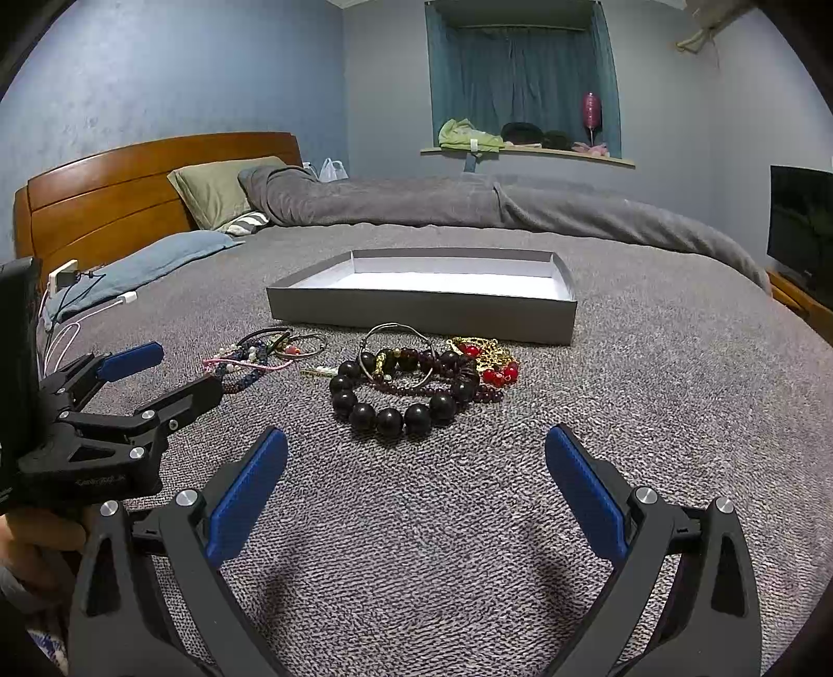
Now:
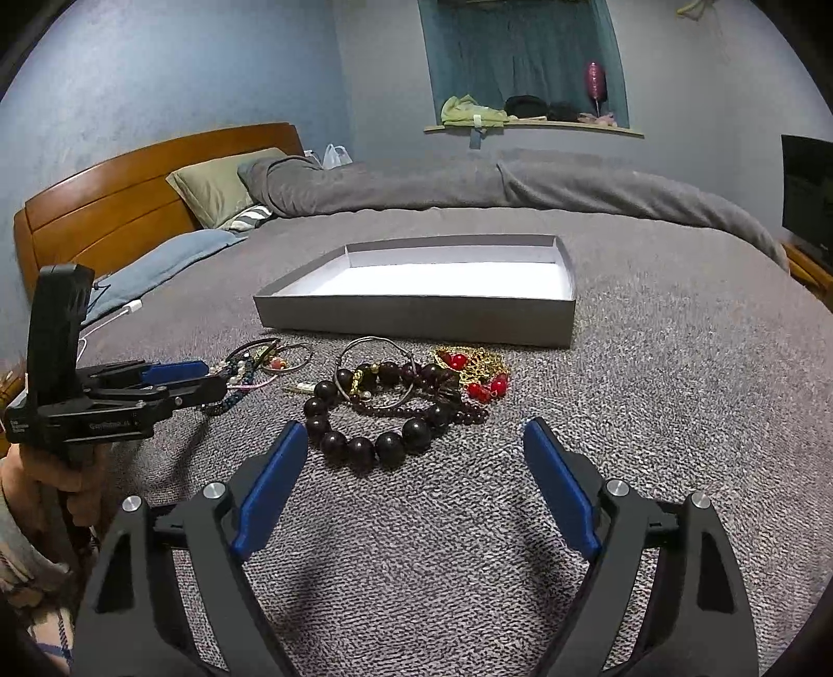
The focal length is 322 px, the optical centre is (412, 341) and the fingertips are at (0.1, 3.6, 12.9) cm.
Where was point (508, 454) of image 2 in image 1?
[527, 426]
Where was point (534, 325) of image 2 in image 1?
[540, 323]
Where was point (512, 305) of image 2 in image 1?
[521, 303]
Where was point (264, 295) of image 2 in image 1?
[278, 287]
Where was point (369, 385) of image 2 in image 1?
[389, 369]
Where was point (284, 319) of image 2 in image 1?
[295, 312]
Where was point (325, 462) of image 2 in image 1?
[352, 434]
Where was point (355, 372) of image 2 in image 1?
[378, 355]
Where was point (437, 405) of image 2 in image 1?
[460, 383]
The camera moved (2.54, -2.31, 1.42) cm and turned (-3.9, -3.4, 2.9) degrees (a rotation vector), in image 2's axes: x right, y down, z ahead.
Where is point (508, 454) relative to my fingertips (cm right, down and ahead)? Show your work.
In image 1: (527, 426)
Lens distortion: small
Without the rotation = (527, 426) rotated by (3.9, 3.4, -2.9) degrees = (551, 398)
Disparity in y = 398 − 454 = -56 px
Pixels from centre = 398 − 341 = 57 px
Depth = (focal length × move down − pixels from centre × move ahead) ÷ disparity = (322 × (-2.31) − 57 × 1.42) ÷ (-56) = (-743.82 − 80.94) ÷ (-56) = -824.76 ÷ (-56) = 14.7 cm
Right of the camera ≈ 4.8 cm
Down from the camera ≈ 5.6 cm
Offset = (right, down, depth) − fingertips = (4.8, 5.6, 14.7) − (0.1, 3.6, 12.9) = (4.7, 2.0, 1.8) cm
Is that point where the fingertips would close? no
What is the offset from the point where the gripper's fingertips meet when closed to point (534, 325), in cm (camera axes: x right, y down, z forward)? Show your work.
In image 1: (540, 323)
Lens distortion: small
Without the rotation = (540, 323) rotated by (3.9, 3.4, -2.9) degrees = (562, 293)
Disparity in y = 293 − 325 = -32 px
Pixels from centre = 293 − 341 = -48 px
Depth = (focal length × move down − pixels from centre × move ahead) ÷ disparity = (322 × (-2.31) − (-48) × 1.42) ÷ (-32) = (-743.82 − (-68.16)) ÷ (-32) = -675.66 ÷ (-32) = 21.1 cm
Right of the camera ≈ 8.5 cm
Down from the camera ≈ -1.1 cm
Offset = (right, down, depth) − fingertips = (8.5, -1.1, 21.1) − (0.1, 3.6, 12.9) = (8.4, -4.7, 8.2) cm
Is that point where the fingertips would close? no
